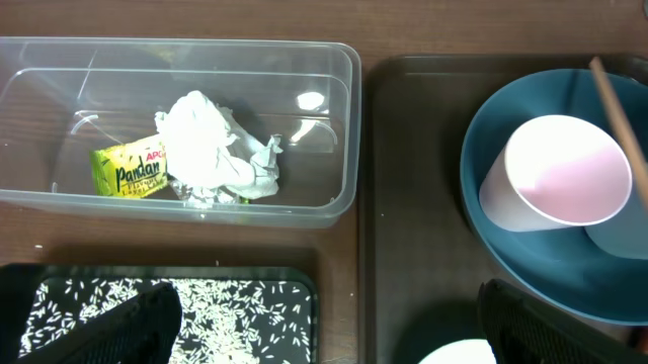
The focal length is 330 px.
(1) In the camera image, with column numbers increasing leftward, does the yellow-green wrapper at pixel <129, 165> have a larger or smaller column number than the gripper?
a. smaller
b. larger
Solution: b. larger
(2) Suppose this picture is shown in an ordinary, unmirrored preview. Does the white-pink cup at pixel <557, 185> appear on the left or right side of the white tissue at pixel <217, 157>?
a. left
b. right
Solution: b. right
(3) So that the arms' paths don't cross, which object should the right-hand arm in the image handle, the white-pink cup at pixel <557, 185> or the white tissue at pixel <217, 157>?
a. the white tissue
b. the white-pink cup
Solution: b. the white-pink cup
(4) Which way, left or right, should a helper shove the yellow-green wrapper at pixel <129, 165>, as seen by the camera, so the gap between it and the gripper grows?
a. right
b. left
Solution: b. left
